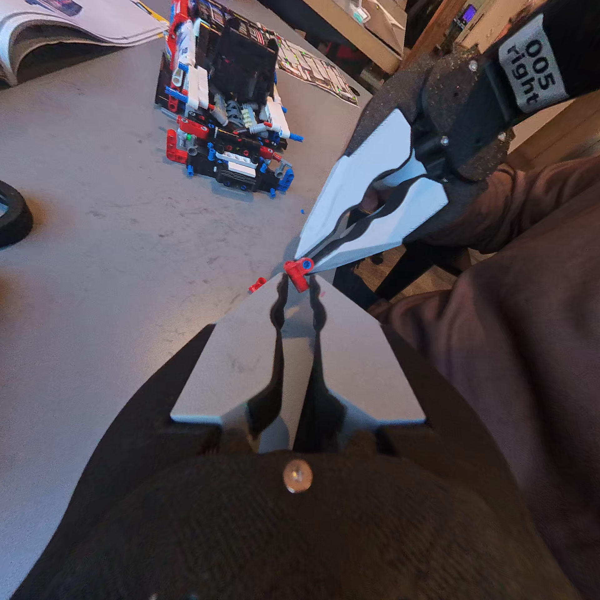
Prompt: Say the depth of point (302, 377). (Unit: centimetres) Return JSON.
Response: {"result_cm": 18.7}

Prompt: is point (137, 260) behind point (181, 159) depth-wise
Return JSON.
Response: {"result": false}

Prompt: Can you tell if point (383, 542) is more than 3 cm away from the camera? Return JSON.
Response: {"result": true}

Prompt: I need to know: is point (410, 549) nearer the camera than point (81, 127) is? Return JSON.
Response: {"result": true}

Prompt: Estimate how far point (181, 159) lies from point (383, 542) in the physical scene. (Unit: centimetres) Return JSON.
Response: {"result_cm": 28.0}

Prompt: What's the distance to point (452, 417) from the camera position in centimetres? Return JSON.
Response: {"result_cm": 6.4}

